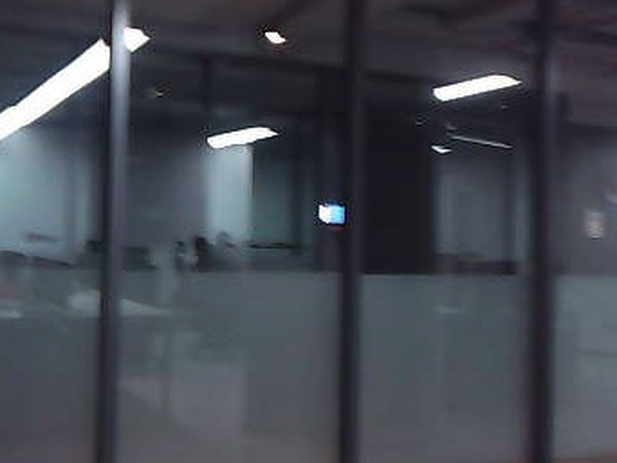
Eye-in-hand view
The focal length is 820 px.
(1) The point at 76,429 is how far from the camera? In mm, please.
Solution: About 2534 mm.
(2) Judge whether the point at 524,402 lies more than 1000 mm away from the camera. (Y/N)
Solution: Y.
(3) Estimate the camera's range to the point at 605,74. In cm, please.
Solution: About 334.6 cm.
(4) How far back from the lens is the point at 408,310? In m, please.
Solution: About 3.028 m.
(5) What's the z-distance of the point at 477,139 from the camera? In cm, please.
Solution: About 314.2 cm.
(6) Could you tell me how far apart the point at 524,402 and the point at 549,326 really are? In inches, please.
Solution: About 11.9 in.
